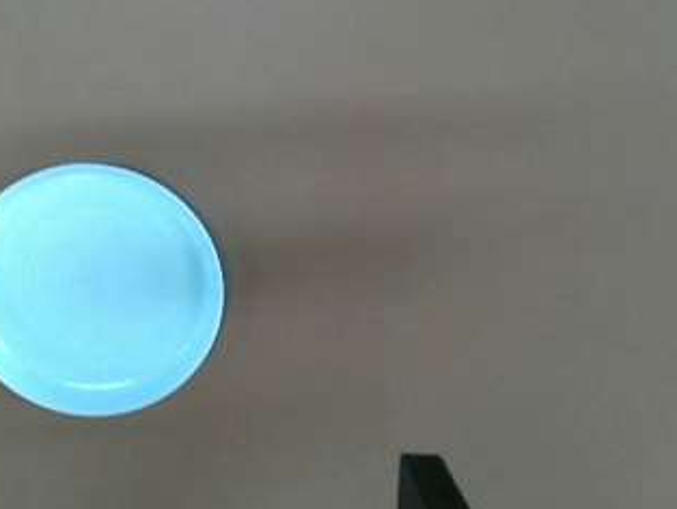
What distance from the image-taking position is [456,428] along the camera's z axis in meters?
0.649

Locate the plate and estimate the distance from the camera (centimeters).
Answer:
(89, 290), 57.7 centimeters

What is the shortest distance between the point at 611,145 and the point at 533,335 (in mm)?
145

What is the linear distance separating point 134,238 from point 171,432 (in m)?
0.153

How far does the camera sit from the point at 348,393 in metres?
0.630

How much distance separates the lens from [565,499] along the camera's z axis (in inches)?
26.77

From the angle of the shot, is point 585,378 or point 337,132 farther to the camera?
point 585,378

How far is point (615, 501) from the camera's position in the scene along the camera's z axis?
686 millimetres

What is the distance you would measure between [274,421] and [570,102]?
1.010 feet

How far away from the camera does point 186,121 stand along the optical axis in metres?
0.553

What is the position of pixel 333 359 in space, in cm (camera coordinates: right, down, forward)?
(-0.6, 7.5, 62.0)

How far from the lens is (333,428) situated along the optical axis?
25.07 inches

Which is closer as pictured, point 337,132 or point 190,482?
point 337,132

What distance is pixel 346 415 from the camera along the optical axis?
0.635 m

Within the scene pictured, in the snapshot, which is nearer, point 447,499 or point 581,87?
point 447,499

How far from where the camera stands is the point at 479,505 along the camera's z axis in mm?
672

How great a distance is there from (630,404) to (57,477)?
429mm

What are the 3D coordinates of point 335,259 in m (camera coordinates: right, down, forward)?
(-0.004, 0.003, 0.597)
